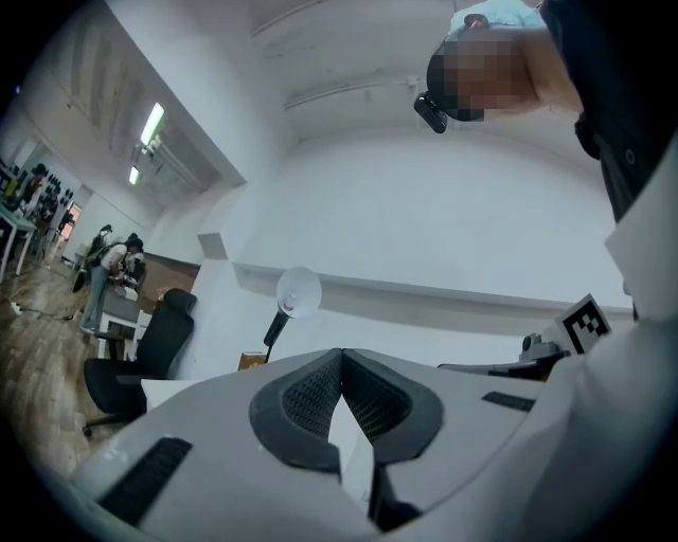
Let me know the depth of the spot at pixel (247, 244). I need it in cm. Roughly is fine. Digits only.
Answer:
104
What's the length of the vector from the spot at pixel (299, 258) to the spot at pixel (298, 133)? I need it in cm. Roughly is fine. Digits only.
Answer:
167
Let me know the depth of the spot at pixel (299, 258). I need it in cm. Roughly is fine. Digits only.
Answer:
85
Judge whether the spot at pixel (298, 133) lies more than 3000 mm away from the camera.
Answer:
Nope
